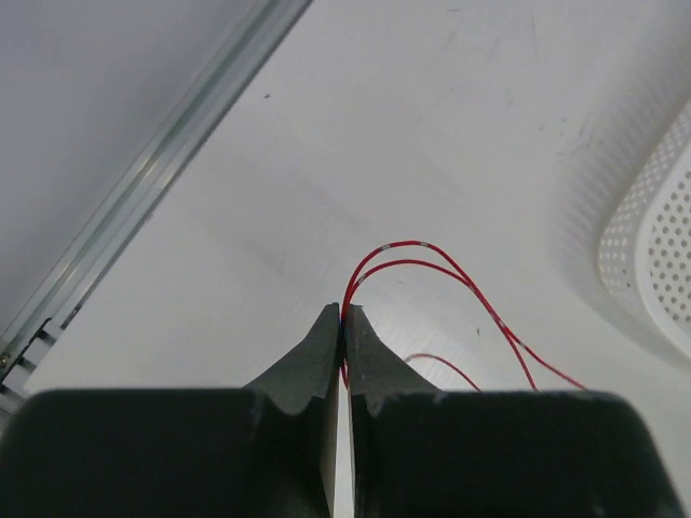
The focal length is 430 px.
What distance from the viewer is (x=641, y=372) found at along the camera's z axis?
383mm

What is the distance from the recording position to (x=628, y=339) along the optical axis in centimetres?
38.3

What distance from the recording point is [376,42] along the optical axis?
1.228ft

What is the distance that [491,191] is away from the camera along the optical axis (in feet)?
1.24

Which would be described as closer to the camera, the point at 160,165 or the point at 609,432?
the point at 609,432

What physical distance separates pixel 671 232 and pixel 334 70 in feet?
1.11

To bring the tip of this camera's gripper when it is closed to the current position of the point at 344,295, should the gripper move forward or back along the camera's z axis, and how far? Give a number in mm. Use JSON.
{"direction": "forward", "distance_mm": 219}

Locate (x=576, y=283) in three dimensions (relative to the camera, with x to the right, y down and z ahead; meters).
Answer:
(0.206, 0.016, 0.380)

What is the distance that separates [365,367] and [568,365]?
35.6 cm

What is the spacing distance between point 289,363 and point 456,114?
0.34 metres

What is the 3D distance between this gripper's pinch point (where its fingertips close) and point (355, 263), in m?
0.22

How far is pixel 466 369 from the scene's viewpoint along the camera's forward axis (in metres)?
0.38

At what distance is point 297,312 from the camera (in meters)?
0.37

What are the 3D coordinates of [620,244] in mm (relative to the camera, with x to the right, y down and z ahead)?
(215, -17, 331)

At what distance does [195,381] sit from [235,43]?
308 mm

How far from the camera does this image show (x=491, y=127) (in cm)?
37.8

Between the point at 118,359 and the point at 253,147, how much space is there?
0.22m

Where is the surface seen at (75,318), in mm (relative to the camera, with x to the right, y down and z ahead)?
(-238, 46, 365)

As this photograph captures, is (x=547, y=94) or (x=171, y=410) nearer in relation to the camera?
(x=171, y=410)

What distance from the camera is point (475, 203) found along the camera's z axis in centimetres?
37.7

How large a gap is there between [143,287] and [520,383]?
0.34 metres

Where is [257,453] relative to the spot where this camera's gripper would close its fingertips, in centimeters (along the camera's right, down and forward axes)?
(-0.5, -0.2, -11.6)

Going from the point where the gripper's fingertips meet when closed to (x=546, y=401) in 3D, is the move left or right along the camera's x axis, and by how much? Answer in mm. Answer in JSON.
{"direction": "right", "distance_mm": 17}

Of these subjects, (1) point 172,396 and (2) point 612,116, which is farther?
(2) point 612,116

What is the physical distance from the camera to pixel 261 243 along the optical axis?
37.0 centimetres
